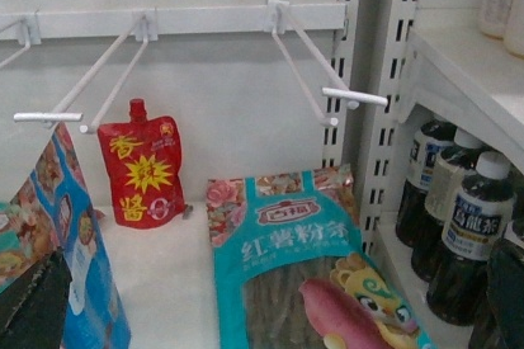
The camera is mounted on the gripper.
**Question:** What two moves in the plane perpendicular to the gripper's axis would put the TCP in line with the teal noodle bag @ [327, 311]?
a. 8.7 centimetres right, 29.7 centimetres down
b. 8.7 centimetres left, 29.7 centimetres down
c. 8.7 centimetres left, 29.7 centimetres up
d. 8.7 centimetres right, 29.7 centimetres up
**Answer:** a

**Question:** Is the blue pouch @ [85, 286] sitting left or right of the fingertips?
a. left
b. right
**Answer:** a

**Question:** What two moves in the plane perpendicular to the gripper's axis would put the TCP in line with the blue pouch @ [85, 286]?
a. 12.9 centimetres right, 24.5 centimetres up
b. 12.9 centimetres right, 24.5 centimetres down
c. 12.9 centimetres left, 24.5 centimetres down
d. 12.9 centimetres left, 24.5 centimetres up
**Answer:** c

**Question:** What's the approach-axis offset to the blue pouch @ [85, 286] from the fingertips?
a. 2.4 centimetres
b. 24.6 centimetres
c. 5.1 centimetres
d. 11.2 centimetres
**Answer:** b

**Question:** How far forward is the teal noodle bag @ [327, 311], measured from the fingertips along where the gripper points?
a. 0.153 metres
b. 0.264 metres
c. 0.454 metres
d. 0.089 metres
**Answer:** b

